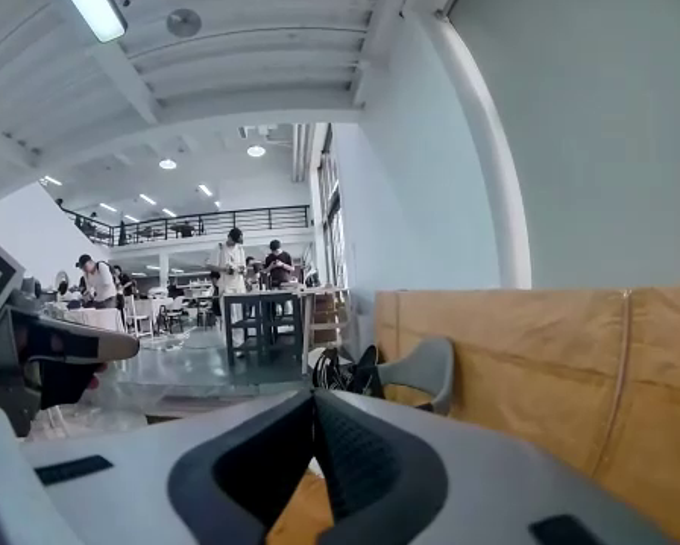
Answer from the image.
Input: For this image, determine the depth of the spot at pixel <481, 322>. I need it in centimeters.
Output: I'd say 82cm.
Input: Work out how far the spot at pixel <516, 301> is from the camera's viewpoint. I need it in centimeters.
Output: It's roughly 67cm from the lens.
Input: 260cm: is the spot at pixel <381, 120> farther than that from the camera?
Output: no
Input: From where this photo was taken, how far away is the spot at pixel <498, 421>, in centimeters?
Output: 68cm or so.
